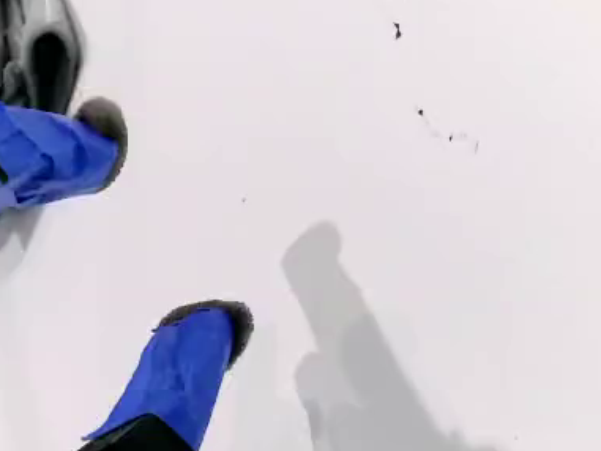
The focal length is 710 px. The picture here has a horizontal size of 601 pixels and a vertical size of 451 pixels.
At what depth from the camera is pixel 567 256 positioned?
119 millimetres

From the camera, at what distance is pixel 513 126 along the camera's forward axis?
0.13 metres

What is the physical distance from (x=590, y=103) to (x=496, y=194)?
0.02 m

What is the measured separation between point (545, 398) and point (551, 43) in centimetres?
6.1

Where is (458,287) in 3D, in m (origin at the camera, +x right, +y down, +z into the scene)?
(0.029, 0.012, 0.134)

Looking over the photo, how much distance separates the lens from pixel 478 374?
12.9 centimetres

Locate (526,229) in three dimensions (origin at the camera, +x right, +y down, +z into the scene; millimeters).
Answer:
(39, 1, 125)

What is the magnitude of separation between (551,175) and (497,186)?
10 mm

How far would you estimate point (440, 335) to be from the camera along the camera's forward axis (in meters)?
0.14

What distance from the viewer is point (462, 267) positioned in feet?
0.44

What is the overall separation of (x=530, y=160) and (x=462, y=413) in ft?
0.15

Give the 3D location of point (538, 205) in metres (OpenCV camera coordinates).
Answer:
(0.041, -0.003, 0.124)

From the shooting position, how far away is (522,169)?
12.7cm

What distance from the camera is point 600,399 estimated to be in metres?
0.11

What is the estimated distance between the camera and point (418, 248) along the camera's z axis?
14.2 cm

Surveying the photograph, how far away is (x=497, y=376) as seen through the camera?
0.13 metres
